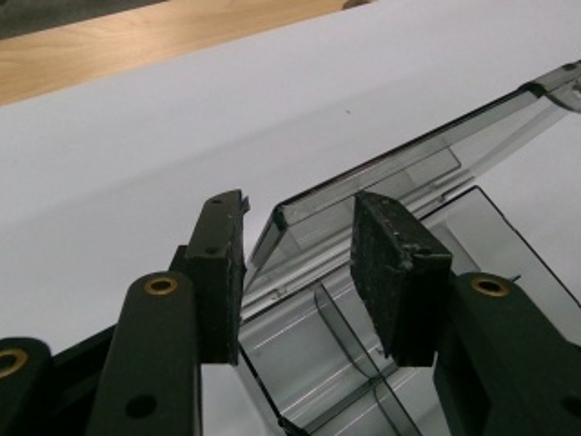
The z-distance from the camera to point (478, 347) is 6.0 cm.
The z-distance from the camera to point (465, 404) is 6.5 cm.
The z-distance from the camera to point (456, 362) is 6.9 cm.
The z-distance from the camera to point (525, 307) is 6.6 cm.
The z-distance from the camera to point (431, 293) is 7.4 cm.
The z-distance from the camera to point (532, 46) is 41.5 cm.
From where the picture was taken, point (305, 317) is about 24.2 cm away.
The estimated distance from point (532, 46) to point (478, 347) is 45.8 cm.
